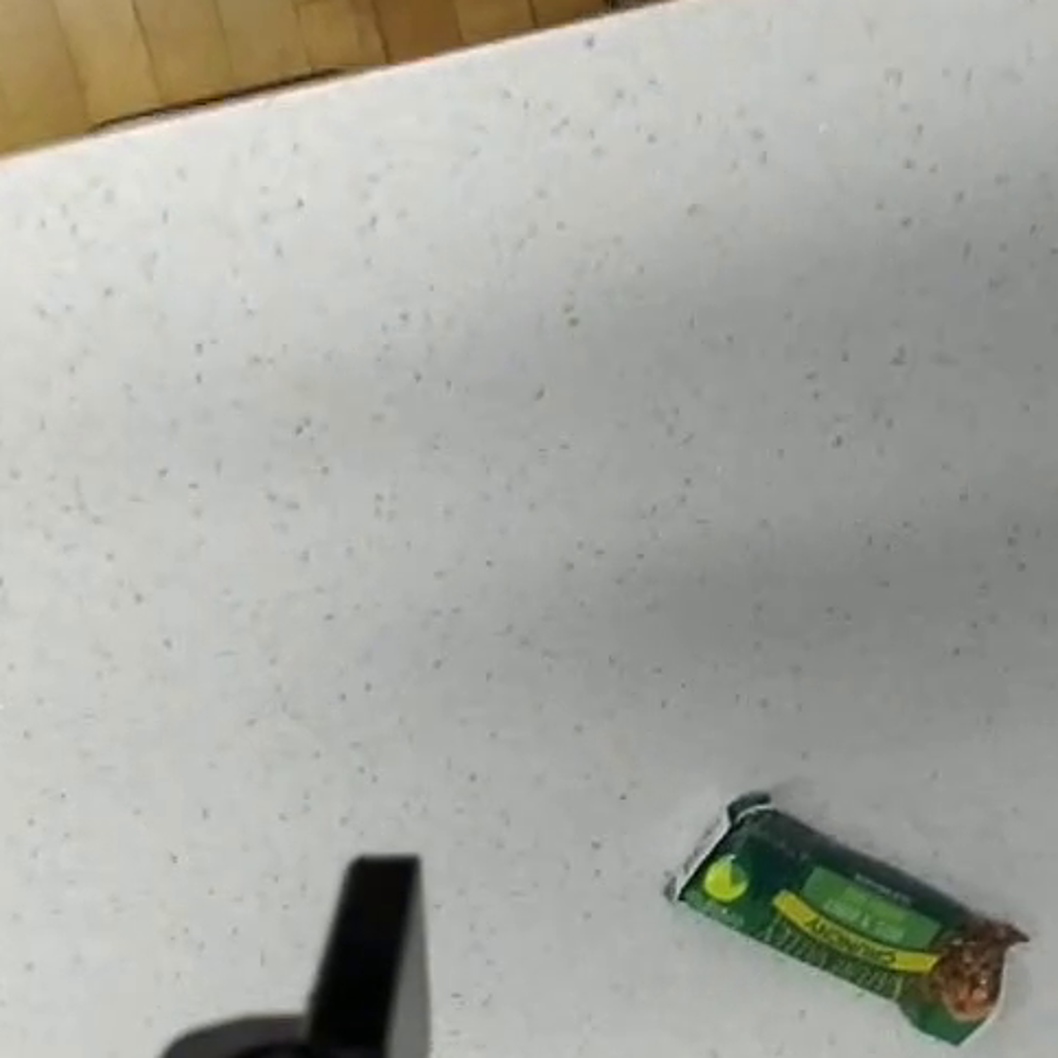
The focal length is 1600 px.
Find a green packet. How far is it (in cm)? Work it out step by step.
Location: (776, 881)
Endpoints: (823, 969), (880, 862)
Apparent span = sqrt((880 - 823)^2 + (969 - 862)^2) = 121 px
True span: about 4.1 cm
Depth = focal length * true span / apparent span = 1600 * 4.1 / 121 = 54.2 cm
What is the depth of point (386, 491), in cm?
48.7
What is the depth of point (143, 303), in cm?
45.8
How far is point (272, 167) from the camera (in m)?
0.446
